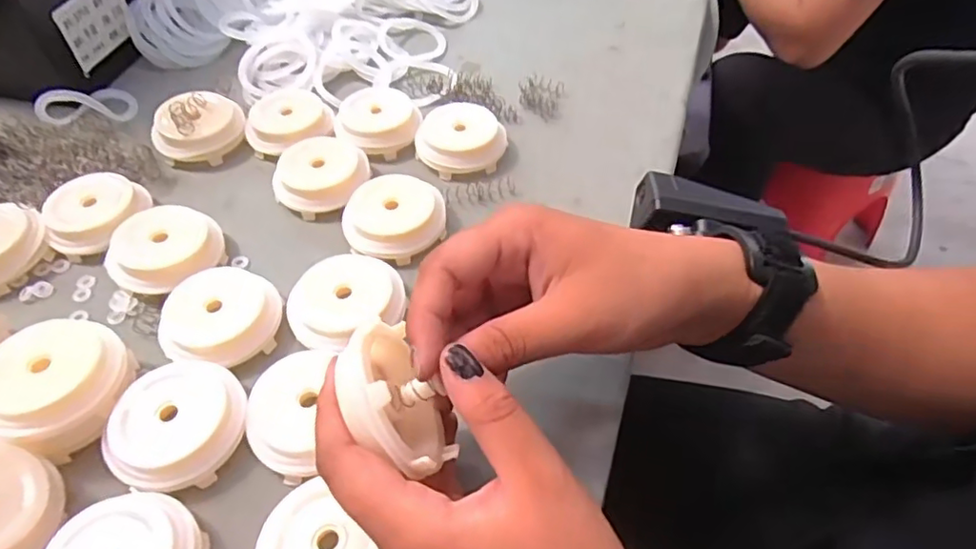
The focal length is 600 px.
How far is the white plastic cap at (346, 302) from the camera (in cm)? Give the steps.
Edges: (286, 302), (406, 302)
Actual span ≈ 6.2 cm
Span in pixels = 406 − 286 = 120 px
Depth = focal length × actual span / span in pixels = 600 × 6.2 / 120 = 31.0 cm
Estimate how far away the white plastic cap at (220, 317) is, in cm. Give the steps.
Edges: (160, 315), (283, 315)
Actual span ≈ 6.2 cm
Span in pixels = 283 − 160 = 123 px
Depth = focal length × actual span / span in pixels = 600 × 6.2 / 123 = 30.2 cm
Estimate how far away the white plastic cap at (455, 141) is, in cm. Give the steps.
Edges: (414, 142), (508, 142)
Actual span ≈ 6.1 cm
Span in pixels = 508 − 414 = 94 px
Depth = focal length × actual span / span in pixels = 600 × 6.1 / 94 = 38.9 cm
